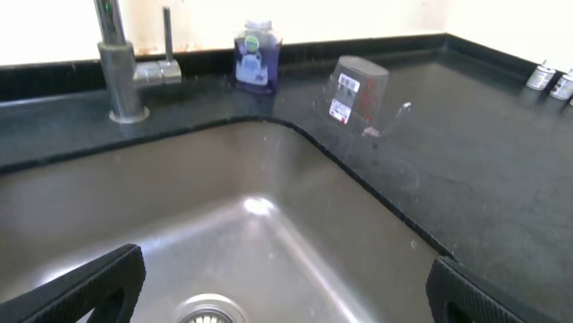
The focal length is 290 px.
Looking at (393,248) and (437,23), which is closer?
(393,248)

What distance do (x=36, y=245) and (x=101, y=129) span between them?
0.503 feet

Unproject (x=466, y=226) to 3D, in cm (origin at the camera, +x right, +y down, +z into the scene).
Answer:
(19.8, 6.8, 32.0)

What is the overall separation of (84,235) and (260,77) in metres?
0.348

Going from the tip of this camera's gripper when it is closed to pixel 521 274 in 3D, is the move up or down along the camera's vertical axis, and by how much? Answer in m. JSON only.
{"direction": "down", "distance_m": 0.072}

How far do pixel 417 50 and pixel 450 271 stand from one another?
917 mm

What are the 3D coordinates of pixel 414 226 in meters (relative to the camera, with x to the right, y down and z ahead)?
(0.139, 0.067, 0.315)

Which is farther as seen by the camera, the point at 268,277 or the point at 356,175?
the point at 268,277

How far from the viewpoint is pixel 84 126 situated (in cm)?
36.5

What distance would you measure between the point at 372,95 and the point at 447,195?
0.579 feet

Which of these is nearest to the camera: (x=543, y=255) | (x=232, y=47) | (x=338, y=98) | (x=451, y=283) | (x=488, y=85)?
(x=451, y=283)

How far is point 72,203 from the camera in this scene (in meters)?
0.347

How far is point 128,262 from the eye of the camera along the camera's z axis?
8.9 centimetres

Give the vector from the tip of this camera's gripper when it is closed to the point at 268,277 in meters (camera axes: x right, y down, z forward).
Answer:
(-0.026, 0.135, 0.341)

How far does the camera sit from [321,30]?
643 millimetres

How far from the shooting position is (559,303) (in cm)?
26.1

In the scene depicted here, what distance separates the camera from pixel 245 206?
0.522 metres

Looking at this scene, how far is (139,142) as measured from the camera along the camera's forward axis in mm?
363

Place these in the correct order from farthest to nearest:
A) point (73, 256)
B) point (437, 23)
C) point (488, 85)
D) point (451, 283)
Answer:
1. point (437, 23)
2. point (488, 85)
3. point (73, 256)
4. point (451, 283)

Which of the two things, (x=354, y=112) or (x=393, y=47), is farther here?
(x=393, y=47)

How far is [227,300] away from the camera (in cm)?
40.6

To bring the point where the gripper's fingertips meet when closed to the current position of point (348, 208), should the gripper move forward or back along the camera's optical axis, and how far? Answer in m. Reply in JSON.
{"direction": "forward", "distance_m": 0.286}

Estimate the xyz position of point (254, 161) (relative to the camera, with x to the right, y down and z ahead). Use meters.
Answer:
(-0.050, -0.004, 0.476)

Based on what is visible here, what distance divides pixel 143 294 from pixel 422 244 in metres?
0.358

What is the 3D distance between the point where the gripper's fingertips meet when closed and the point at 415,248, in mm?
267

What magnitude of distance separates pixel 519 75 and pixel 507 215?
0.661 m

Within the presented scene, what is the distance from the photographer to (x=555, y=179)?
0.417m
